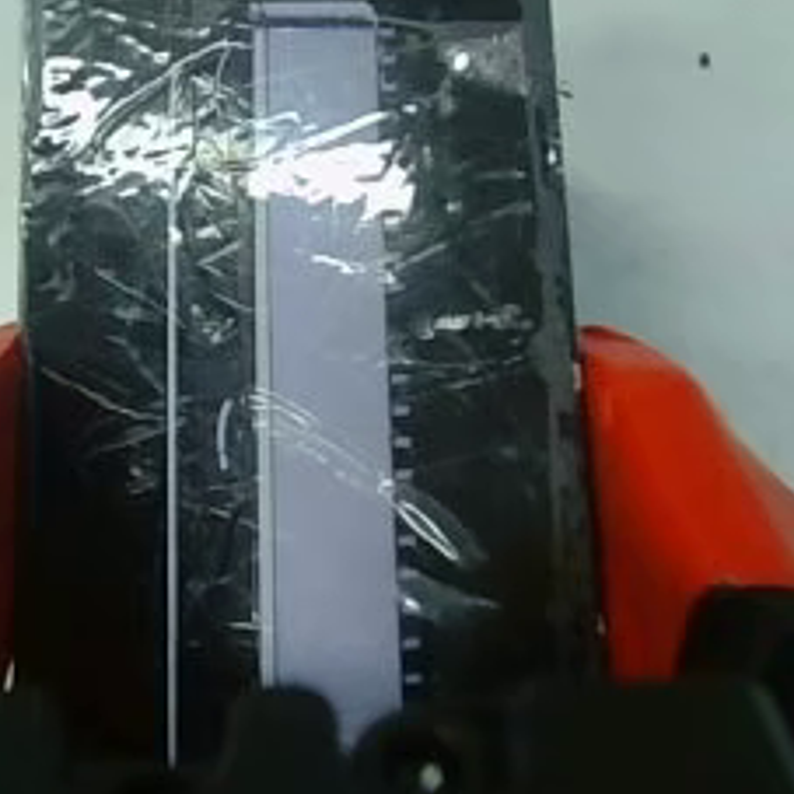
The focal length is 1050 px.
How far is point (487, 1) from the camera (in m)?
0.112
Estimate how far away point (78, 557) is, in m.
0.110
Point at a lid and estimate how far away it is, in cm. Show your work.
Position in the image: (281, 243)
Edge pixels: (26, 334), (567, 290)
Span in pixels = √((567 − 26)² + (334 − 290)²) = 543 px
True span ≈ 5.7 cm
Depth = focal length × true span ÷ span in pixels = 1050 × 5.7 ÷ 543 = 11.0 cm
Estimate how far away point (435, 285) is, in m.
0.108
